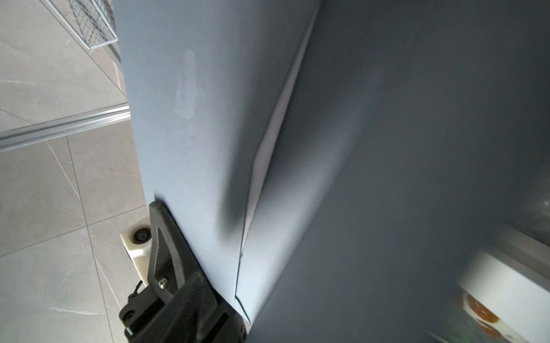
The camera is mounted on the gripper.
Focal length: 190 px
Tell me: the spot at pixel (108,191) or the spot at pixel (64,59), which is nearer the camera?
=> The spot at pixel (64,59) is in front.
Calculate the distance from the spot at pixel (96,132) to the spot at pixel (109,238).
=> roughly 11.8in
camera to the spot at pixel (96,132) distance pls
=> 23.1in.
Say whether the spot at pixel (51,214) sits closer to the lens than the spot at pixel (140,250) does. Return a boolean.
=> False
